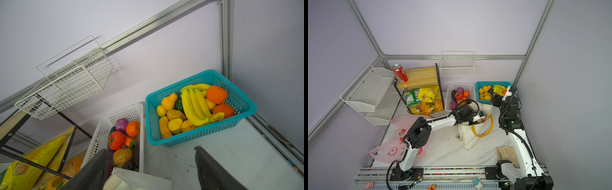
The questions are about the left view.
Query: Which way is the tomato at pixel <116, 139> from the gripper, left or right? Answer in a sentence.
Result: To reach the tomato at pixel <116, 139>, the hand has to go left.
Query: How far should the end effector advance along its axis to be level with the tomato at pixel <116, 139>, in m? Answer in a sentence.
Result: To be level with the tomato at pixel <116, 139>, the gripper must still advance 0.262m.
